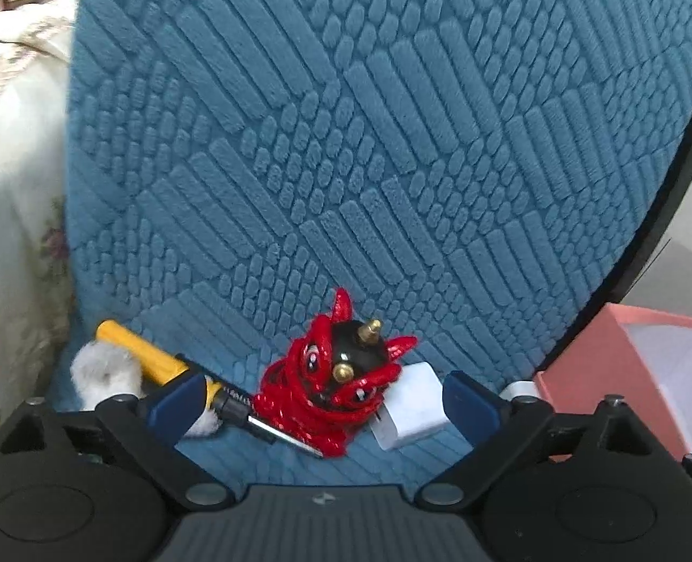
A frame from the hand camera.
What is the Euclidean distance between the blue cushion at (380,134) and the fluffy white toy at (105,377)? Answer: Approx. 199 mm.
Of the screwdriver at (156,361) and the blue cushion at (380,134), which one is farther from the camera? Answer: The screwdriver.
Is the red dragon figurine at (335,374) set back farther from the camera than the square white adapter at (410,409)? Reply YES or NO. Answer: NO.
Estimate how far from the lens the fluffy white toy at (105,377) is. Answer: Approx. 190 mm.
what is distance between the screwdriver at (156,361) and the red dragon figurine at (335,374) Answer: Approx. 117 mm.
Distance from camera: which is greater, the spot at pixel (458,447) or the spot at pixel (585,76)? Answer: The spot at pixel (458,447).
